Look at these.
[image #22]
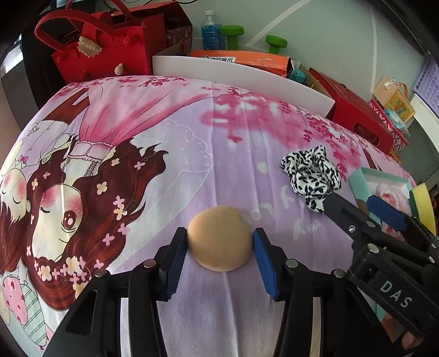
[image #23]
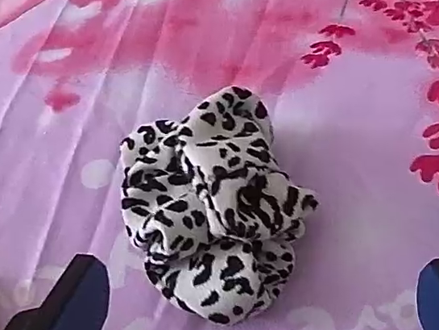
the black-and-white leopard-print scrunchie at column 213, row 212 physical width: 0.053 meters
